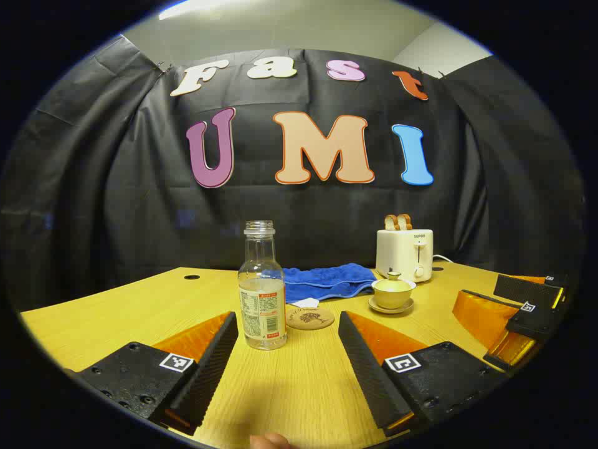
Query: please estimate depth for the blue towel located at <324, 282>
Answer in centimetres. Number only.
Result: 49.0
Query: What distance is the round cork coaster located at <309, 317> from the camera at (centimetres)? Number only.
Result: 33.3
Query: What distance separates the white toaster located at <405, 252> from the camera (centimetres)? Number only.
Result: 48.7
